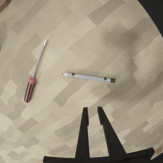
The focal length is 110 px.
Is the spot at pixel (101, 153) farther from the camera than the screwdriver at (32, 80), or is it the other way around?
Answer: spot at pixel (101, 153)
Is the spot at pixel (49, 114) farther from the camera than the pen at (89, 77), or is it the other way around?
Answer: spot at pixel (49, 114)
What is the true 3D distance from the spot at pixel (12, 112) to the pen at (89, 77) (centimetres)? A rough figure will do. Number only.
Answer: 20
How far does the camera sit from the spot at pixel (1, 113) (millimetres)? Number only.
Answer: 231
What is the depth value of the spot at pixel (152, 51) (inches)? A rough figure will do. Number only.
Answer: 7
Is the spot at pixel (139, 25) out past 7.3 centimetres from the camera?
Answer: yes
